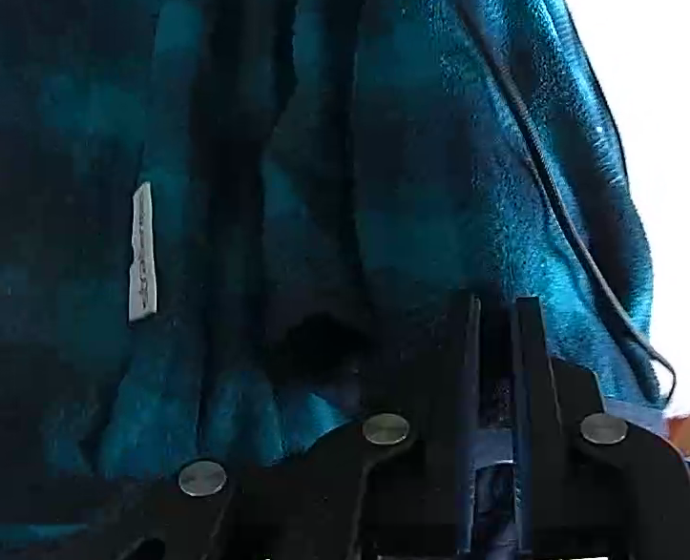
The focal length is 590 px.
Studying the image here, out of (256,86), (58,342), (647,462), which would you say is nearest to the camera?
(647,462)

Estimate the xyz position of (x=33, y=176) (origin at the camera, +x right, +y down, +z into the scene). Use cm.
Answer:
(-7.5, -2.0, 12.4)

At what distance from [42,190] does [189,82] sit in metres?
0.06

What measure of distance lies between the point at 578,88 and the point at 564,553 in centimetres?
18.3

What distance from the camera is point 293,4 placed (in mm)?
187

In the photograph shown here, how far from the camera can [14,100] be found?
0.12 metres

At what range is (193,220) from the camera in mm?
148

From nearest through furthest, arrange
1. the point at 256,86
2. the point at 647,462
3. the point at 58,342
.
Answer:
the point at 647,462 → the point at 58,342 → the point at 256,86

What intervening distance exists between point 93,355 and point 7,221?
0.115 ft

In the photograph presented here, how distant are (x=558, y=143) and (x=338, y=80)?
0.08 metres

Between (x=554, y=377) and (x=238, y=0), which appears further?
(x=238, y=0)

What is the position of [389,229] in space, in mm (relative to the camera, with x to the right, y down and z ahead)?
(11, -12, 144)

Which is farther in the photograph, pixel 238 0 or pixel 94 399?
pixel 238 0

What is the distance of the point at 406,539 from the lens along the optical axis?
0.07m

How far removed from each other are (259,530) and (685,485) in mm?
55

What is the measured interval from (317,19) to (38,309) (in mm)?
124

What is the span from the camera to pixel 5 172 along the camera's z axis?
0.12 metres

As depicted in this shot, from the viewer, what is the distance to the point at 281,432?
146mm

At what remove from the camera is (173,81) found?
15.2 cm

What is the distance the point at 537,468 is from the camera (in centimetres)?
7.5

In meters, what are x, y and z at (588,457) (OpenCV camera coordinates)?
(0.031, 0.025, 0.073)

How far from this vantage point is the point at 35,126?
0.414 ft

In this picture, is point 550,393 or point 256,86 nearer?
point 550,393
